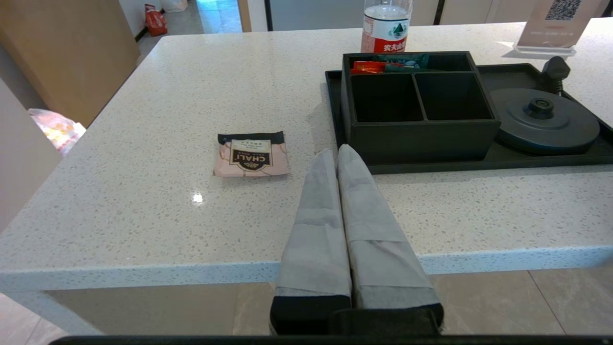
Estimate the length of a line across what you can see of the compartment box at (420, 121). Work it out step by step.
Physical size ≈ 11.1 cm
Edge pixels: (419, 72), (421, 161)
Apparent size = √((421 − 419)² + (161 − 72)²) = 89 px
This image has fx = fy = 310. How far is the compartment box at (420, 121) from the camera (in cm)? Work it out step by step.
Depth = focal length × physical size / apparent size = 310 × 11.1 / 89 = 38.7 cm
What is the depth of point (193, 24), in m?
3.250
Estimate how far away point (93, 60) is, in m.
1.989
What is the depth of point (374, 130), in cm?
34.2
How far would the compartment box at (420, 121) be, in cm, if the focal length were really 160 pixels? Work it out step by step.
Depth = focal length × physical size / apparent size = 160 × 11.1 / 89 = 20.0 cm
